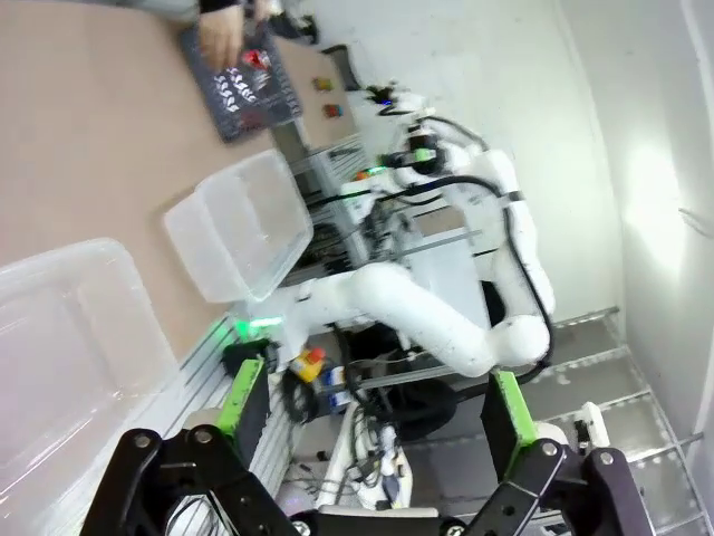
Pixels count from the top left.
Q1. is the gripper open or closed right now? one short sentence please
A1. the gripper is open, with its two fingers spread wide apart.

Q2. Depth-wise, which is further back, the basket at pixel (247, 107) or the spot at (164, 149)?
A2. The basket at pixel (247, 107).

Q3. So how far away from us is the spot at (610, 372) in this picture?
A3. ~9.6 feet.

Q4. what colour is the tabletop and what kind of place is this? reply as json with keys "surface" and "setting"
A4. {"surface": "light brown tabletop", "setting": "robotics lab or workshop"}

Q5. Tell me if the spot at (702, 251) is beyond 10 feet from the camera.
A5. No.

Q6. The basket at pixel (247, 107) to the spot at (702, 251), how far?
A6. ~8.0 feet.

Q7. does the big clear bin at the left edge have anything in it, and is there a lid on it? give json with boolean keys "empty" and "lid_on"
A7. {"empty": true, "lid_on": false}

